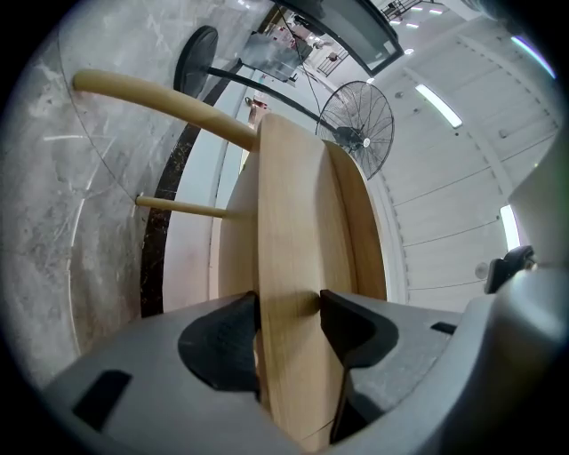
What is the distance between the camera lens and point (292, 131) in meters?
0.14

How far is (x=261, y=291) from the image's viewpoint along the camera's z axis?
3.31 inches

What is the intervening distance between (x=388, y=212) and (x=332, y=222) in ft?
7.96

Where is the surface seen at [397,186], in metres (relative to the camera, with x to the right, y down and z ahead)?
(1.975, -0.685, 1.935)

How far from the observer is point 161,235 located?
428mm

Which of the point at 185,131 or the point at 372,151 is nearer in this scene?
the point at 185,131

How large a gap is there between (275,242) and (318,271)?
0.04 m

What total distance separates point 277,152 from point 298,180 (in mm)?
34

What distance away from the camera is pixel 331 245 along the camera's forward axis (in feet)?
0.39

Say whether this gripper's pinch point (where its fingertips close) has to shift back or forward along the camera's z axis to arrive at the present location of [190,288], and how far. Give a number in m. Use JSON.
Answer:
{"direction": "forward", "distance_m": 0.326}

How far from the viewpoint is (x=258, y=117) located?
1180mm

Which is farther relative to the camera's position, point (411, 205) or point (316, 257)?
point (411, 205)

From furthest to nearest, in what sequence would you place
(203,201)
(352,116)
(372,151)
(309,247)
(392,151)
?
(352,116) > (392,151) > (372,151) > (203,201) > (309,247)

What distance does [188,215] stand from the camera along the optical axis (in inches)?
19.99

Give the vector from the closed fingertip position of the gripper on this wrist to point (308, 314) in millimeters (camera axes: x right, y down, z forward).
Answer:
(10, 17, -16)

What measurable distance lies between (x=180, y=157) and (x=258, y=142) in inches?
28.02

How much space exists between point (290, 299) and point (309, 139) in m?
0.17

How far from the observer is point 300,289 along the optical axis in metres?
0.10

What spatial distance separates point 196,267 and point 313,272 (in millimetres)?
547

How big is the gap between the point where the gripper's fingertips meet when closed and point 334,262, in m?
0.04

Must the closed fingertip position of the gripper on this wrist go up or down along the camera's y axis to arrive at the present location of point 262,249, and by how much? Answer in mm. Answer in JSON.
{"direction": "up", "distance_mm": 36}

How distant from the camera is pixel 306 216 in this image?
114mm

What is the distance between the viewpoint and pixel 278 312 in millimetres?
84

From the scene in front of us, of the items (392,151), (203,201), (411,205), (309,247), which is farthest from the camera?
(392,151)

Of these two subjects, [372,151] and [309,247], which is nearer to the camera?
[309,247]

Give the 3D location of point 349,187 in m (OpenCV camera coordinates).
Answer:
(0.070, -0.042, 0.137)

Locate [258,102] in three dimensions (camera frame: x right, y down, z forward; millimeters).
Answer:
(-294, -1297, 1121)
